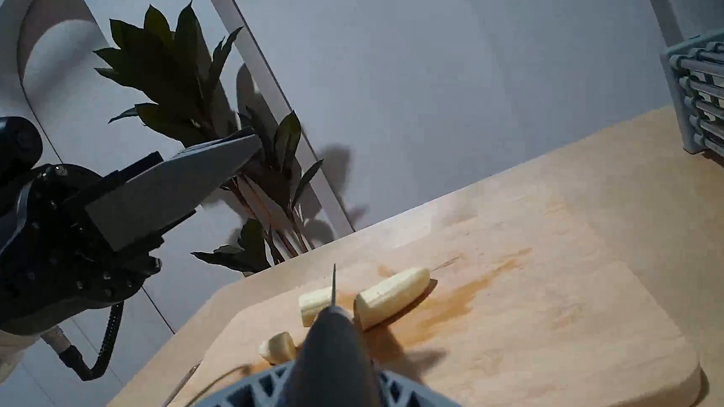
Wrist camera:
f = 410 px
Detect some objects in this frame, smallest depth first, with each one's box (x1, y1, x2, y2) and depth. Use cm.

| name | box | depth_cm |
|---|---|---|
| peeled banana piece | [354, 268, 430, 331] | 28.7 |
| peeled banana piece | [259, 332, 297, 365] | 29.0 |
| green potted plant | [95, 4, 322, 274] | 127.9 |

